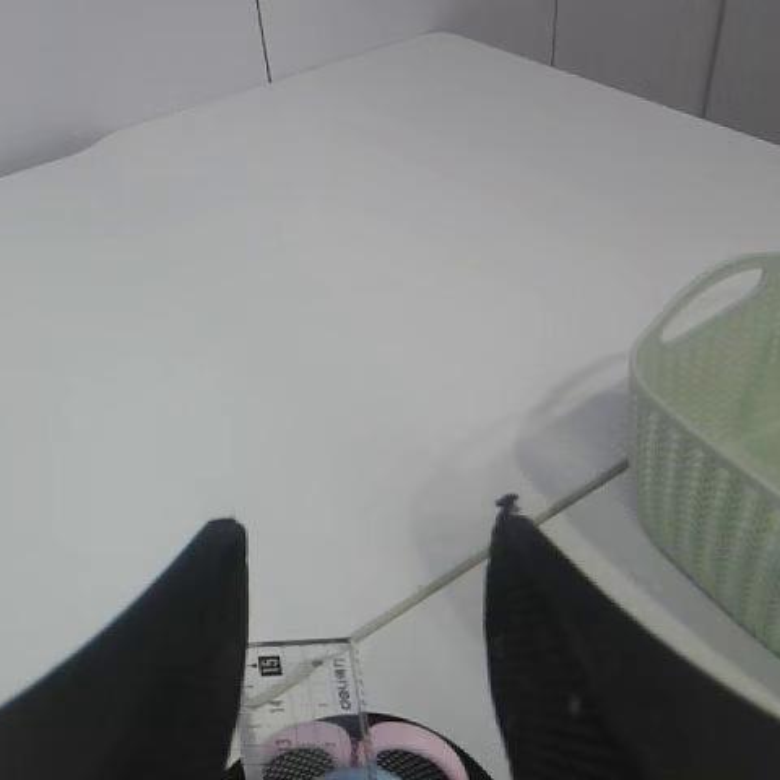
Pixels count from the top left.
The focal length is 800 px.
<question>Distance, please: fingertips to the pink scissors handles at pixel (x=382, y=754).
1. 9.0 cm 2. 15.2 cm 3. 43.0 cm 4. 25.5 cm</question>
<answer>1</answer>
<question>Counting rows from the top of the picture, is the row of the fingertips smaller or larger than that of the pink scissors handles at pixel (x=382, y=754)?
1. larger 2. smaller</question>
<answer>2</answer>
